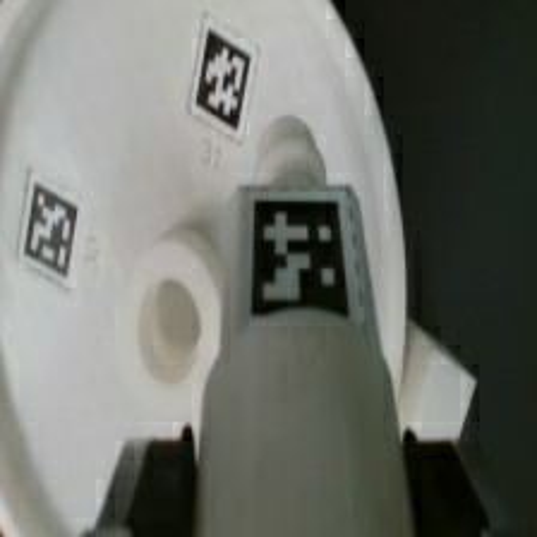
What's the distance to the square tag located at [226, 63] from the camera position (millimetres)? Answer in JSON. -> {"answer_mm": 173}
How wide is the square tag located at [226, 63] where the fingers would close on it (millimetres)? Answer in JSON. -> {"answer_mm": 27}
